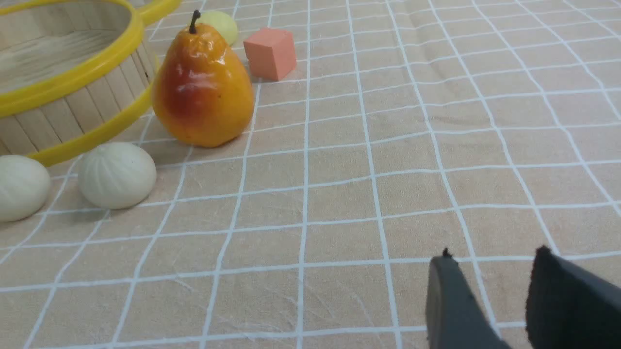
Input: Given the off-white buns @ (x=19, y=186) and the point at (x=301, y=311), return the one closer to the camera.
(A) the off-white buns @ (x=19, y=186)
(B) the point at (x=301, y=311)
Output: B
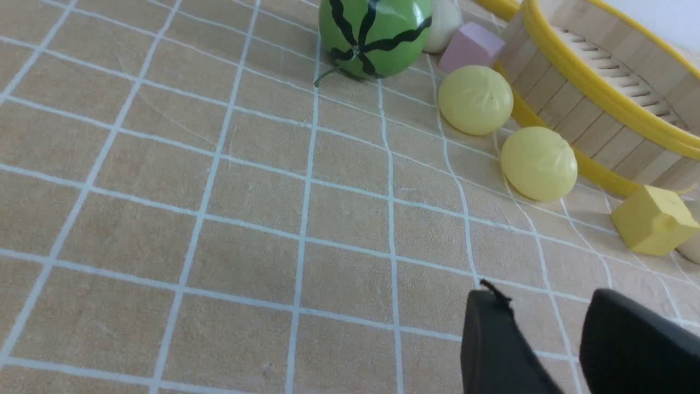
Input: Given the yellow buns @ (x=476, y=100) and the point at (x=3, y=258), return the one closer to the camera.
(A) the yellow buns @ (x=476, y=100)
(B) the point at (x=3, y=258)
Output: B
